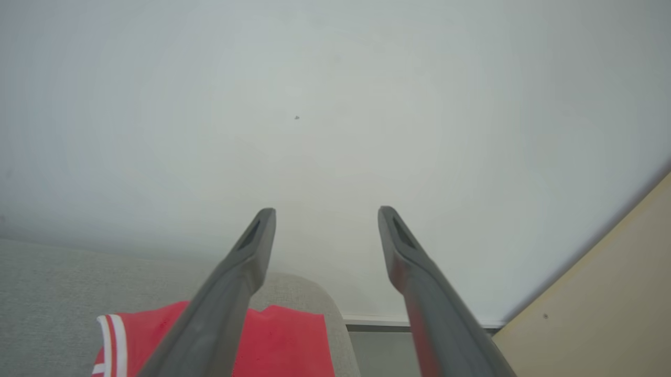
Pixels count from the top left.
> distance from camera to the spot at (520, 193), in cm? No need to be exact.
approximately 53 centimeters
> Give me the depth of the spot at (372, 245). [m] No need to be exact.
approximately 0.54 meters
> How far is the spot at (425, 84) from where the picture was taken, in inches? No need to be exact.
approximately 15 inches
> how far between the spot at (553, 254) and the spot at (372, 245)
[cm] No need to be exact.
approximately 50 centimeters
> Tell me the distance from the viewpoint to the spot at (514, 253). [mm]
approximately 621 millimeters
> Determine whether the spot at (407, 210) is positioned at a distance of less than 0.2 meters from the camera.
no
